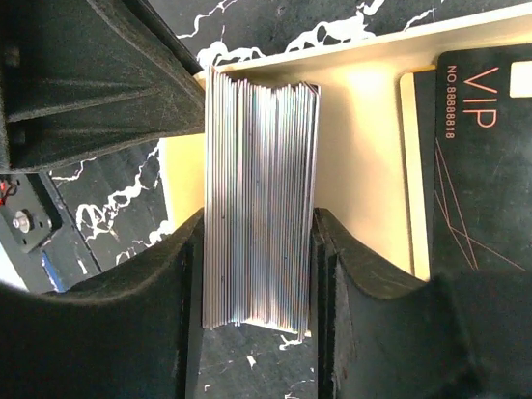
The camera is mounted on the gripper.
Along the viewing direction, how far away is the black card at column 513, row 121? Use cm. Digits only.
12.5
From the jaws, how far left or right is the black card at column 513, row 121? Use cm. Digits only. Count right as positive.
8.5
